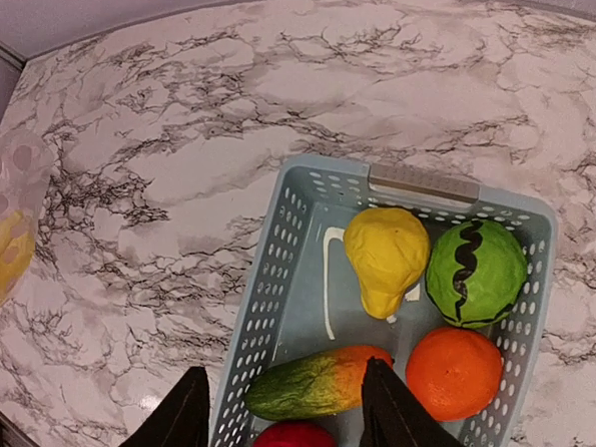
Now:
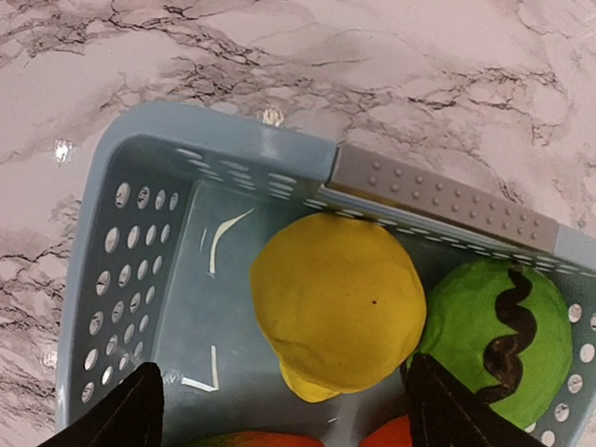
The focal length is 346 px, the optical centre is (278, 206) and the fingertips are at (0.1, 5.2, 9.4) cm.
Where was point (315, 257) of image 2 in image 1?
[369, 219]
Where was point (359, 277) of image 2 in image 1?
[390, 223]
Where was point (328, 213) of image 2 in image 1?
[379, 207]
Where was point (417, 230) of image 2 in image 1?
[424, 210]
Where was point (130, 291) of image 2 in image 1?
[283, 245]
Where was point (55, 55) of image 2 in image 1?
[223, 139]
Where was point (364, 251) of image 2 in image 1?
[393, 216]
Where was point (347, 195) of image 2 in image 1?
[382, 187]
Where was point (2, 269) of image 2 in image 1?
[186, 261]
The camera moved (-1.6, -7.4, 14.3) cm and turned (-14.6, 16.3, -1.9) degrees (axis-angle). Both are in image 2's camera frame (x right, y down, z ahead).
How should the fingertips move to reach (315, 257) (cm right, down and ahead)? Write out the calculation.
Match in image 1: (369, 219)
Lens distortion: small
Corrected for the turn = (369, 219) rotated by (14.6, -16.3, 1.9) degrees = (270, 131)
Disparity in y = 131 - 257 = -126 px
Pixels from centre = 131 - 206 = -75 px
Depth = (focal length * move down - pixels from centre * move ahead) / disparity = (346 * (-7.4) - (-75) * 14.3) / (-126) = (-2560.4 - (-1072.5)) / (-126) = -1487.9 / (-126) = 11.8 cm
Right of the camera = (x - centre x) * depth / focal length = (315 - 278) * 11.8 / 346 = 1.3 cm
Down from the camera = (y - centre y) * depth / focal length = (257 - 206) * 11.8 / 346 = 1.7 cm
Offset = (right, down, depth) - fingertips = (1.3, 1.7, 11.8) - (0.1, 5.2, 9.4) = (1.2, -3.5, 2.4) cm
Between the fingers? no
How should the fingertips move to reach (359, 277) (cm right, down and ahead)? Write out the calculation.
Match in image 1: (390, 223)
Lens distortion: small
Corrected for the turn = (390, 223) rotated by (14.6, -16.3, 1.9) degrees = (289, 137)
Disparity in y = 137 - 277 = -140 px
Pixels from centre = 137 - 206 = -69 px
Depth = (focal length * move down - pixels from centre * move ahead) / disparity = (346 * (-7.4) - (-69) * 14.3) / (-140) = (-2560.4 - (-986.7)) / (-140) = -1573.7 / (-140) = 11.2 cm
Right of the camera = (x - centre x) * depth / focal length = (359 - 278) * 11.2 / 346 = 2.6 cm
Down from the camera = (y - centre y) * depth / focal length = (277 - 206) * 11.2 / 346 = 2.3 cm
Offset = (right, down, depth) - fingertips = (2.6, 2.3, 11.2) - (0.1, 5.2, 9.4) = (2.5, -2.9, 1.8) cm
Between the fingers? no
